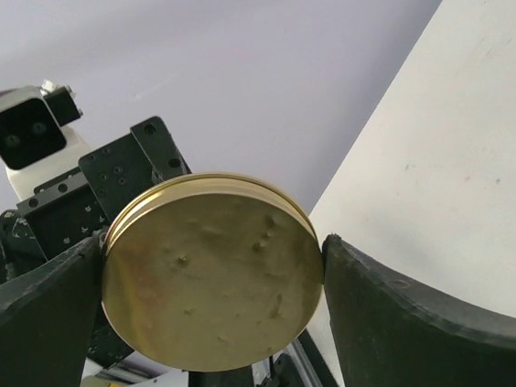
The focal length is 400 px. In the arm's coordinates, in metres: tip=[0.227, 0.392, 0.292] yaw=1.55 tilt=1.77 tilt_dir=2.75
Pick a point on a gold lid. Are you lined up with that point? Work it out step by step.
Gold lid: pixel (209, 281)
Going straight down, the gripper lands: right of the picture
Error right in the picture ≈ -0.003 m
Error up in the picture ≈ -0.018 m
Picture right, in the arm's axes = (cos(yaw), sin(yaw)) = (cos(1.55), sin(1.55)) = (0.021, 1.000)
Picture up, in the arm's axes = (-sin(yaw), cos(yaw)) = (-1.000, 0.021)
Move = error right × picture right + error up × picture up = -0.003 × (0.021, 1.000) + (-0.018) × (-1.000, 0.021) = (0.018, -0.003) m
Goal = tip + move = (0.227, 0.392) + (0.018, -0.003) = (0.245, 0.389) m
Length of the move = √(0.018² + (-0.003)²) = 0.018 m
Lined up (within 0.02 m)? 0.018 < 0.02, so yes
